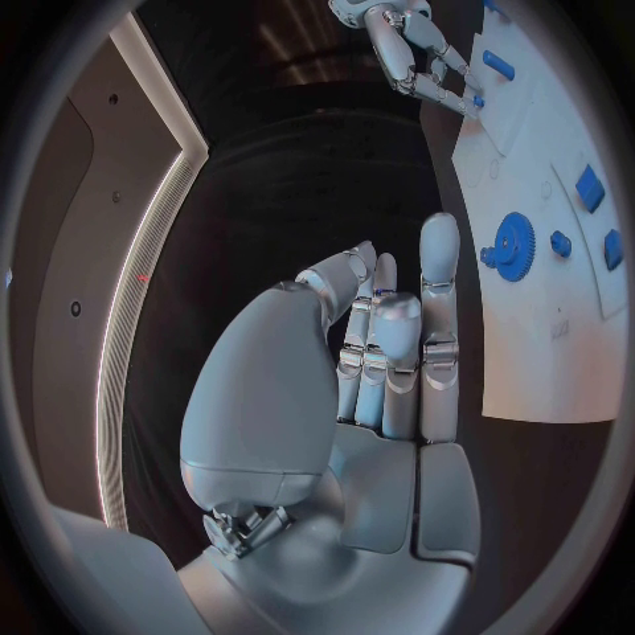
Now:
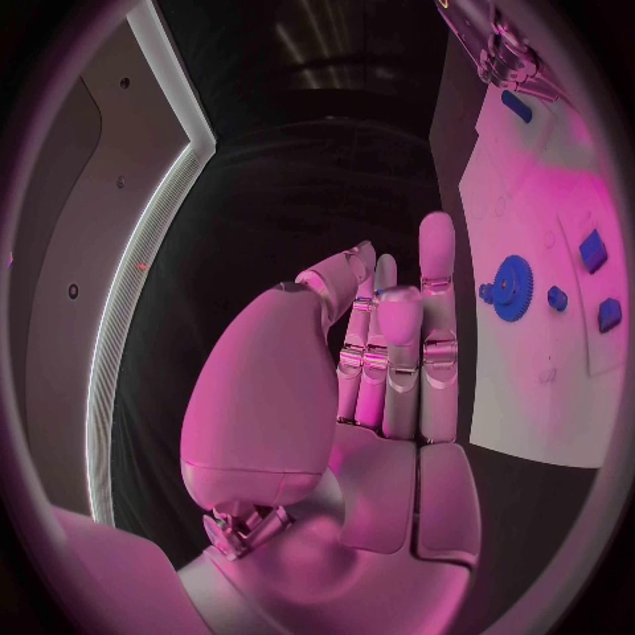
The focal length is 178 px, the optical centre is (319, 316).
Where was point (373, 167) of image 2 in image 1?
[366, 153]
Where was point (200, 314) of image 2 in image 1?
[202, 317]
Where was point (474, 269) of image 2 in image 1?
[473, 237]
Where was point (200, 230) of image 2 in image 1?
[197, 236]
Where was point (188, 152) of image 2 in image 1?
[181, 160]
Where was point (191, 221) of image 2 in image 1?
[188, 228]
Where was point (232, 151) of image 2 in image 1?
[224, 154]
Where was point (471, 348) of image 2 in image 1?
[476, 318]
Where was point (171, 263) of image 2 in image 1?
[171, 272]
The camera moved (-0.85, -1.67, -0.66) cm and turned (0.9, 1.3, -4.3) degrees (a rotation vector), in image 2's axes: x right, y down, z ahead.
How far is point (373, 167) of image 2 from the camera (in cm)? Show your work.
Same point in image 1: (366, 153)
Lens distortion: too large to triangulate
Depth by eye ≈ 71.4 cm
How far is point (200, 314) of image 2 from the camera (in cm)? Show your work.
Same point in image 1: (202, 317)
Lens distortion: too large to triangulate
Depth by eye ≈ 67.9 cm
